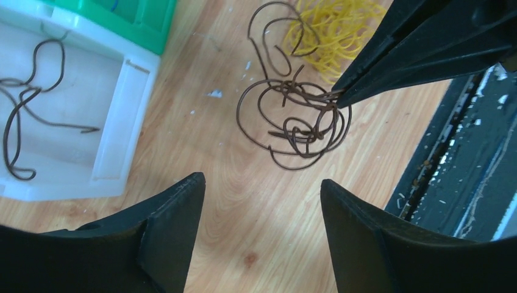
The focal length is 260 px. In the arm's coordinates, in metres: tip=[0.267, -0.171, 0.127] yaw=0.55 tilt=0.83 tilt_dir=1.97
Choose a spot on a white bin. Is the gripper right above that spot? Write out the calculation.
White bin: at (80, 161)
Where the gripper would land: (244, 161)
Error right in the picture ≈ -0.149 m
Error up in the picture ≈ 0.001 m
Picture right, in the arm's axes = (cos(yaw), sin(yaw)) = (cos(0.55), sin(0.55)) = (0.853, 0.523)
Picture up, in the arm's axes = (-sin(yaw), cos(yaw)) = (-0.523, 0.853)
Move = error right × picture right + error up × picture up = -0.149 × (0.853, 0.523) + 0.001 × (-0.523, 0.853) = (-0.128, -0.077) m
Target = tip + move = (0.267, -0.171) + (-0.128, -0.077) = (0.139, -0.248) m
Distance to move = √((-0.128)² + (-0.077)²) = 0.149 m
Lined up (within 0.02 m)? 0.149 ≥ 0.02, so no
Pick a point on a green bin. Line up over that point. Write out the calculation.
Green bin: at (137, 18)
Where the gripper would land: (244, 161)
Error right in the picture ≈ -0.086 m
Error up in the picture ≈ 0.111 m
Picture right, in the arm's axes = (cos(yaw), sin(yaw)) = (cos(0.55), sin(0.55)) = (0.853, 0.523)
Picture up, in the arm's axes = (-sin(yaw), cos(yaw)) = (-0.523, 0.853)
Move = error right × picture right + error up × picture up = -0.086 × (0.853, 0.523) + 0.111 × (-0.523, 0.853) = (-0.131, 0.050) m
Target = tip + move = (0.267, -0.171) + (-0.131, 0.050) = (0.136, -0.121) m
Distance to move = √((-0.131)² + 0.050²) = 0.140 m
Lined up before the move (within 0.02 m)? 0.140 ≥ 0.02, so no
